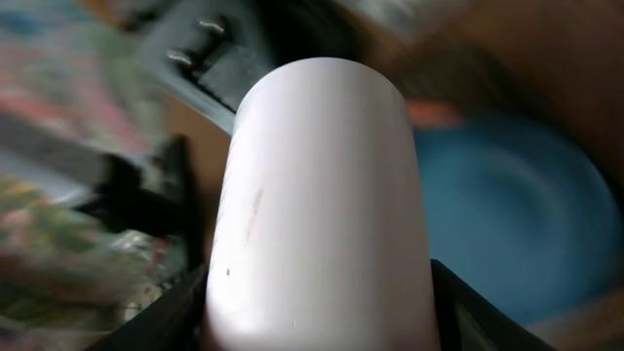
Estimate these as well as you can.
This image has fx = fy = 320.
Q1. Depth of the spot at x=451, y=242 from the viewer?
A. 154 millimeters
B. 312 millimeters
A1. B

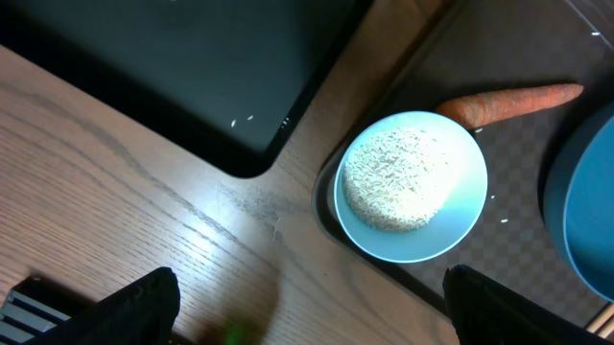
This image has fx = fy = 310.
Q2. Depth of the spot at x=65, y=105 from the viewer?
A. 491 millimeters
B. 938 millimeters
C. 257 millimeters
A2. C

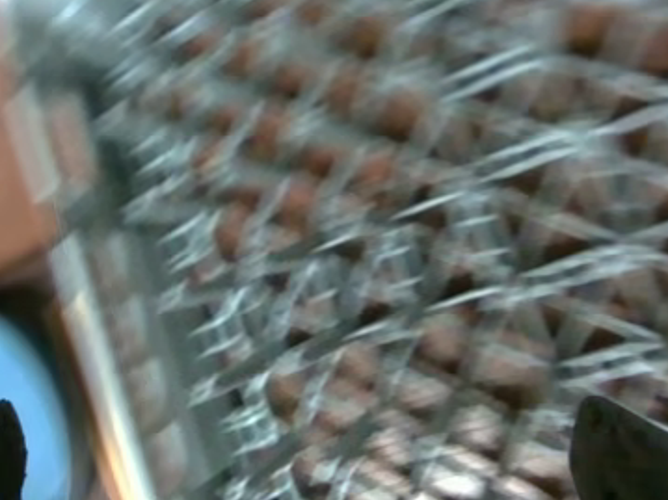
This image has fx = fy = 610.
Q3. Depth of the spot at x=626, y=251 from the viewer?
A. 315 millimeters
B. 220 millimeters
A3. A

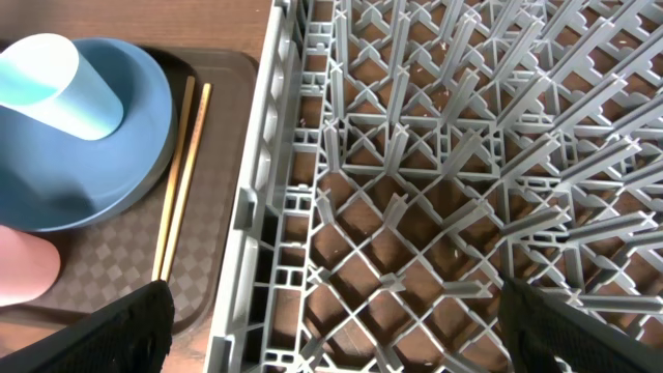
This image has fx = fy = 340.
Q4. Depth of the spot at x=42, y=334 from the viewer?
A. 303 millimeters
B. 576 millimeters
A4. A

